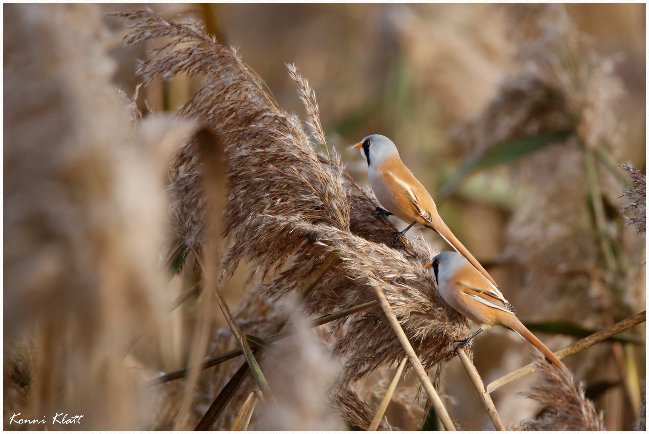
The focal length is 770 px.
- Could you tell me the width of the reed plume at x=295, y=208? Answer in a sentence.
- A grasp on the reed plume at x=295, y=208 requires a jaw opening of about 4.2 inches.
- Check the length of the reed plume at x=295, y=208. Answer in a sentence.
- The overall length of the reed plume at x=295, y=208 works out to 12.4 inches.
